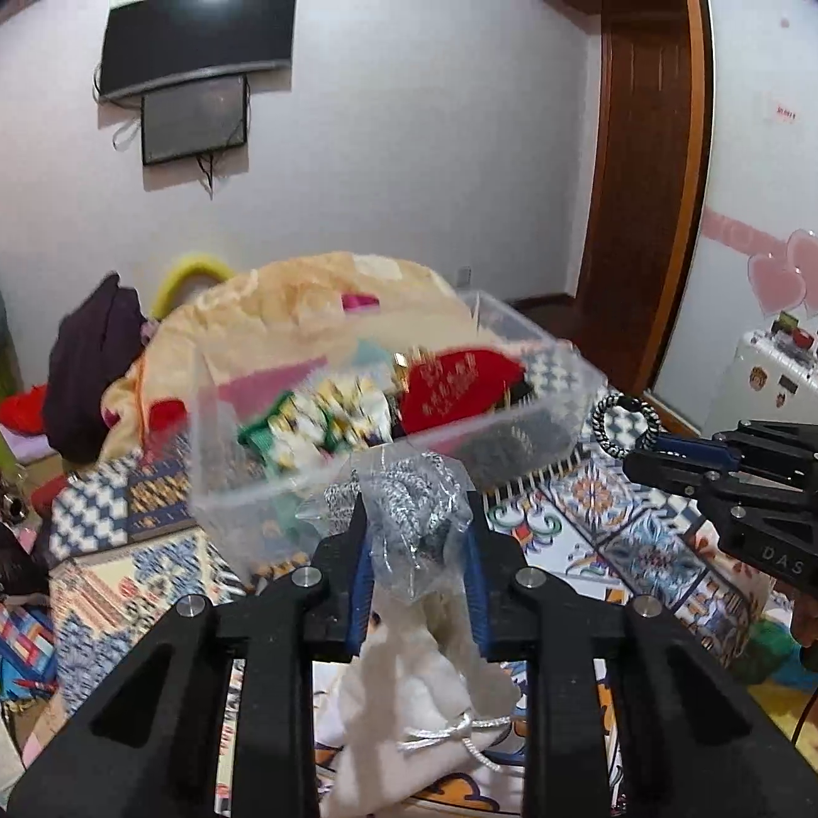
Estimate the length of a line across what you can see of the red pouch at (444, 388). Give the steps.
Real span ~ 7.8 cm
Endpoints: (400, 402), (521, 366)
Apparent span = sqrt((521 - 400)**2 + (402 - 366)**2) = 126 px
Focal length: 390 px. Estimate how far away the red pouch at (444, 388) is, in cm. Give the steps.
Depth = focal length * real span / apparent span = 390 * 7.8 / 126 = 24.1 cm
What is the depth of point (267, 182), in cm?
122.6
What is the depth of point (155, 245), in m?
1.121
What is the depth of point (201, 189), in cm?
111.0
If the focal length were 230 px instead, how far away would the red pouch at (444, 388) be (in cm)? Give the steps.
Depth = focal length * real span / apparent span = 230 * 7.8 / 126 = 14.2 cm
